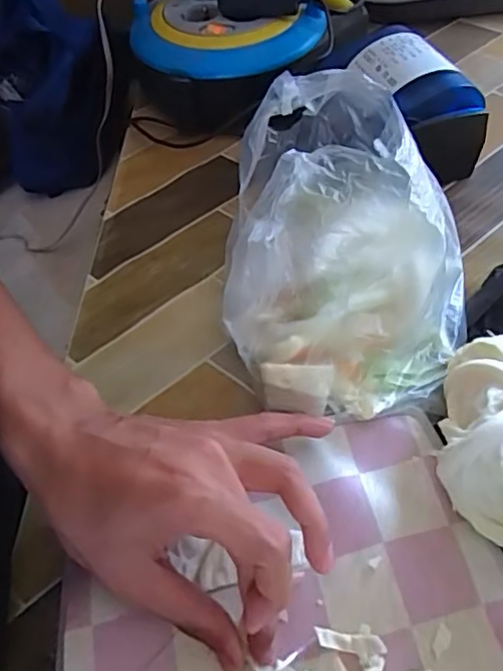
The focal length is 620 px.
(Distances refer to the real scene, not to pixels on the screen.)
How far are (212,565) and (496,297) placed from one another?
0.740ft

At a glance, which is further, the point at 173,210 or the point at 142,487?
the point at 173,210

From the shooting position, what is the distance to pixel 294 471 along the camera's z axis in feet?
1.036

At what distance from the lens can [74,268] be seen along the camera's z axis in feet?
2.369

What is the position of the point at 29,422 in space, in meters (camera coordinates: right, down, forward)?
(-0.103, 0.036, 0.311)

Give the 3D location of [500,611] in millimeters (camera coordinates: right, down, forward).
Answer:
(117, 123, 320)

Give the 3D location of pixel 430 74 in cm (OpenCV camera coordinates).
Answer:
(12.9, -18.9, 41.8)

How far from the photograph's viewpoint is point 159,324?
17.32 inches

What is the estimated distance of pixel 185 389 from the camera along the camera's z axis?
41.5 cm

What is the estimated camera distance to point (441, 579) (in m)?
0.329

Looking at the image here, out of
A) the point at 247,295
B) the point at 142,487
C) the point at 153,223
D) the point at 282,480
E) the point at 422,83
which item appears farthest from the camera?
the point at 153,223

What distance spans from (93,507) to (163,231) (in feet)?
0.816

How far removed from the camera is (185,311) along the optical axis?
1.456ft

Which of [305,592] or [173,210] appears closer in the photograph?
[305,592]

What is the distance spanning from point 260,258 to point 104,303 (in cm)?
13.2

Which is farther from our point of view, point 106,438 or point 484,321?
point 484,321

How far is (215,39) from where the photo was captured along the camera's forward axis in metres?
0.497

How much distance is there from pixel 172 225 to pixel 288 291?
5.68 inches

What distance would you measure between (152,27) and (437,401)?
40.4 cm

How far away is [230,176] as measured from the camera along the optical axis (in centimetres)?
52.2

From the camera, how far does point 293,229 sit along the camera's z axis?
13.29 inches

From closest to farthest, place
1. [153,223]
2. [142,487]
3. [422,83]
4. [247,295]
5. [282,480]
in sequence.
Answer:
[142,487] < [282,480] < [247,295] < [422,83] < [153,223]

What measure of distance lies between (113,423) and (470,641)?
0.625 feet
